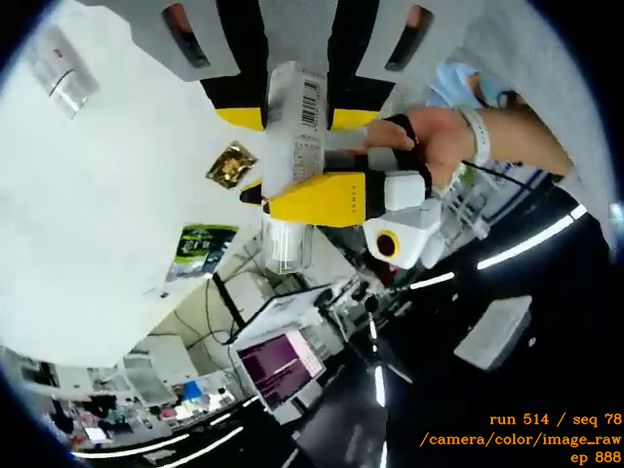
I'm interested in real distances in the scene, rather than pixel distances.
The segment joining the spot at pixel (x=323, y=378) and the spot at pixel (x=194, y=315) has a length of 3.693 m.
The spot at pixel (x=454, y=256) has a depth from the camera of 4.194 m.
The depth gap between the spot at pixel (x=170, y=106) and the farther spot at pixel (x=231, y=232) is 0.212 m.
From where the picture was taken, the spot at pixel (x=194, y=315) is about 2.178 m away.
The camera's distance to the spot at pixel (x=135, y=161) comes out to 0.171 m.
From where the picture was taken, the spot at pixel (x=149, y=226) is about 0.243 m away.
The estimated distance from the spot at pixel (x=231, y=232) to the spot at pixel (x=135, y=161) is 0.225 m.
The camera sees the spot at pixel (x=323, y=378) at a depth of 3.951 m.
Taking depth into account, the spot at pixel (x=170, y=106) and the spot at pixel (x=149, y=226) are 0.173 m apart.
